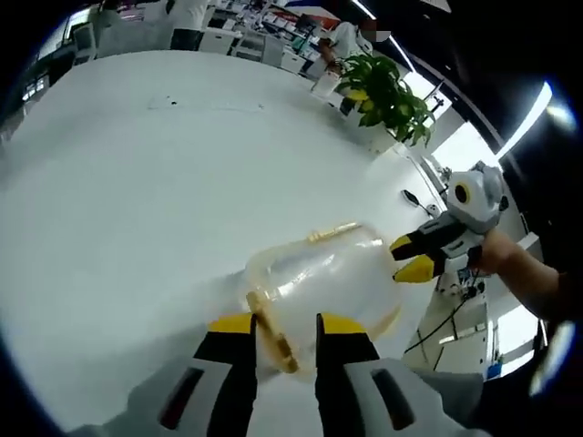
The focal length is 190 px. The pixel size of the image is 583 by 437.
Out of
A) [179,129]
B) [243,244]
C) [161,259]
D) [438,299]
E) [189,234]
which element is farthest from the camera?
[438,299]

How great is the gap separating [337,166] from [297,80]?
0.676m

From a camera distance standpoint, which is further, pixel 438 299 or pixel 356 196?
pixel 438 299

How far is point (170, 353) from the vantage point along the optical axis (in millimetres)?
115

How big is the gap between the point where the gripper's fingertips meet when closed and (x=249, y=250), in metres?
0.096

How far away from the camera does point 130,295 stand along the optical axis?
0.121 m

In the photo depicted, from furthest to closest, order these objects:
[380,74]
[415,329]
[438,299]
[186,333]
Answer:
[438,299]
[380,74]
[415,329]
[186,333]

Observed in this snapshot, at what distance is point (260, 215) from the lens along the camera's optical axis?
24.1 cm

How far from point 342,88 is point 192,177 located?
63.8 cm

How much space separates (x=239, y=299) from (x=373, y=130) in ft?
2.007

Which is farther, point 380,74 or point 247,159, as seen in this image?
point 380,74

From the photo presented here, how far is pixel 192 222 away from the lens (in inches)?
7.47

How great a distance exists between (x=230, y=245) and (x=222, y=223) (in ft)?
0.090

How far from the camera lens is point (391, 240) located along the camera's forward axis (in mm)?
378

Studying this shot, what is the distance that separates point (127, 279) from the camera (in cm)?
12.5

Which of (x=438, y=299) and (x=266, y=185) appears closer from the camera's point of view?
(x=266, y=185)

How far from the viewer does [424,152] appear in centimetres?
391.5

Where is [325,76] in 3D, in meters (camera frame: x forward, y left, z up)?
(0.651, -0.163, 0.652)

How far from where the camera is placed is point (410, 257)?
0.229 metres

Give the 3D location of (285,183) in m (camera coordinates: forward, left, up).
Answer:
(0.294, 0.004, 0.065)

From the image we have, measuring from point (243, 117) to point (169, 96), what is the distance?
0.574 ft

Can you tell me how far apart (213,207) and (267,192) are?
0.082 m

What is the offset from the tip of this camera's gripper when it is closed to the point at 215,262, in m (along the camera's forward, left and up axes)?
(0.058, 0.071, 0.013)

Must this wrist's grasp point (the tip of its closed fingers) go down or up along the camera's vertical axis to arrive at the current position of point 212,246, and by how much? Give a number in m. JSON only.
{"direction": "up", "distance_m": 0.029}

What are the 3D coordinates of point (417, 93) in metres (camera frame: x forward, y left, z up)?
(3.395, -3.502, 3.580)

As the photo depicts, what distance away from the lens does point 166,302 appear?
0.450 feet

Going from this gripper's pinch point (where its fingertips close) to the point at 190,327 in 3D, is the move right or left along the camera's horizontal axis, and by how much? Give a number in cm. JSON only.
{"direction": "left", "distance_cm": 8.4}
